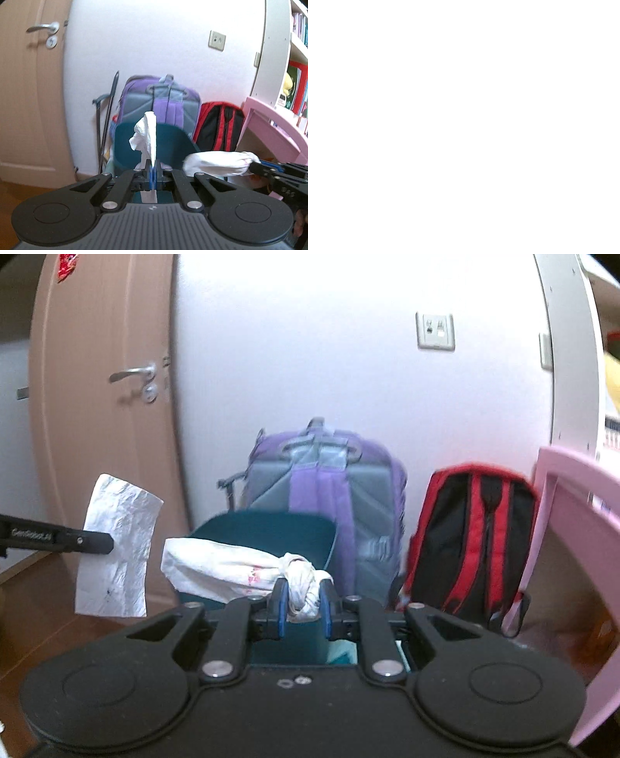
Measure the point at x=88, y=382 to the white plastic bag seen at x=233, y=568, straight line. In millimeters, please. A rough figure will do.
954 millimetres.
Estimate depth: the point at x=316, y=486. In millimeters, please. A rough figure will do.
499 millimetres.
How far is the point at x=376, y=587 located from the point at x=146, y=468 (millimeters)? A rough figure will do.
709 millimetres.
